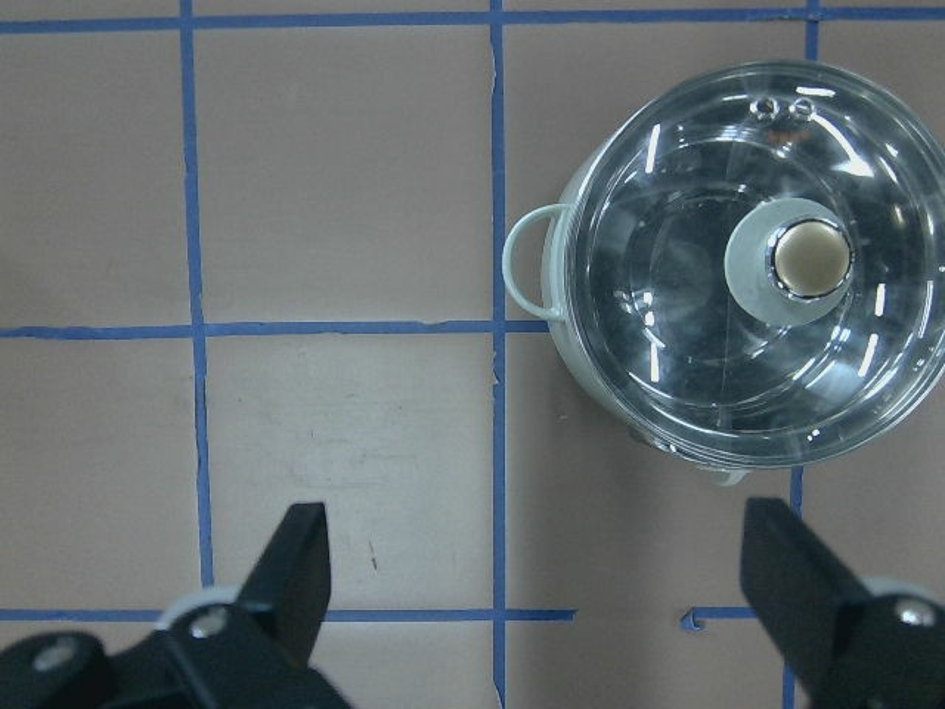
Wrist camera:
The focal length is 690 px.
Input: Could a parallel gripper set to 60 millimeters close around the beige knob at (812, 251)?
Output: Yes
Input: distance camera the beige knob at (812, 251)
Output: 34.0 centimeters
